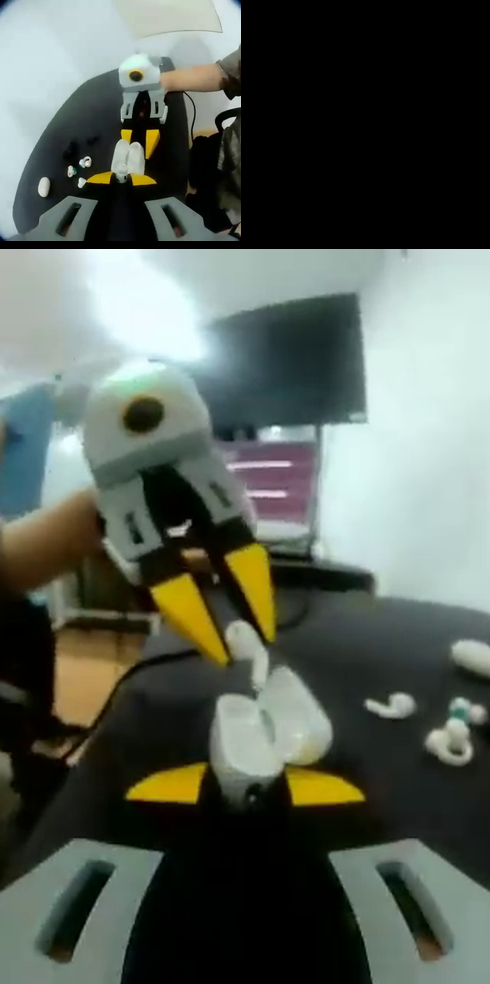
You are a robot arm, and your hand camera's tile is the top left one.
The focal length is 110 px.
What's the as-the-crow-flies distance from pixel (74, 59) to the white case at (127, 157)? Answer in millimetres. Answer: approx 838 mm
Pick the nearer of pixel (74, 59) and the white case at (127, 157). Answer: The white case at (127, 157) is nearer the lens.
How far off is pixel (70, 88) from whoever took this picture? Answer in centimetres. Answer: Around 71.7 cm.
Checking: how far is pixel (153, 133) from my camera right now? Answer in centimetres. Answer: Approximately 16.0 cm.
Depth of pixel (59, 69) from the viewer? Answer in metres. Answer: 0.621 m, roughly.
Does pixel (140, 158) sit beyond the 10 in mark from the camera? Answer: nope
